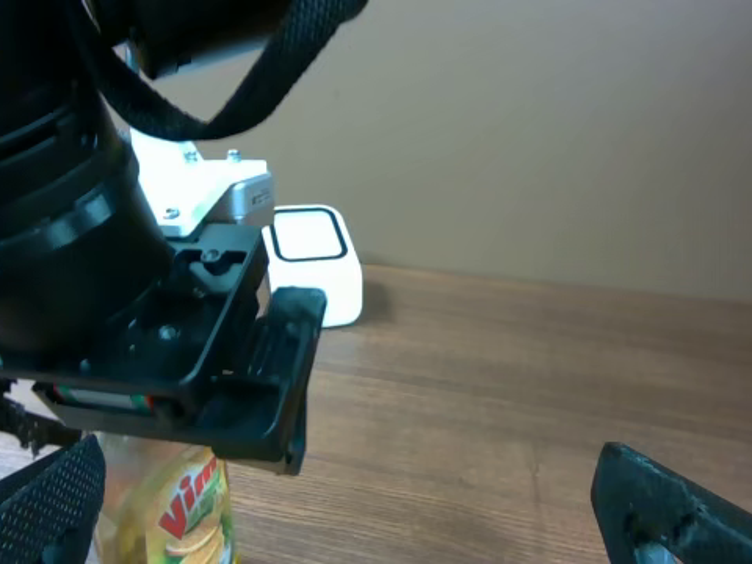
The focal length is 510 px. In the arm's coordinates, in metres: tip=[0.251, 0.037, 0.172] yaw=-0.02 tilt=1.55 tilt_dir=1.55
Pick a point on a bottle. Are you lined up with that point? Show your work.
Bottle: at (163, 524)
Where the gripper would land if lowered vertically: below the image
Offset right in the image ≈ -0.068 m
Offset up in the image ≈ 0.067 m
Image right, in the arm's axes = (cos(yaw), sin(yaw)) = (cos(-0.02), sin(-0.02)) = (1.000, -0.020)
Image up, in the arm's axes = (-sin(yaw), cos(yaw)) = (0.020, 1.000)
Move = offset right * image right + offset up * image up = -0.068 * (1.000, -0.020) + 0.067 * (0.020, 1.000) = (-0.067, 0.068) m
Goal = tip + move = (0.251, 0.037) + (-0.067, 0.068) = (0.184, 0.105) m
Distance to move = sqrt((-0.067)^2 + 0.068^2) = 0.095 m
Lined up (within 0.02 m)? 0.095 >= 0.02, so no
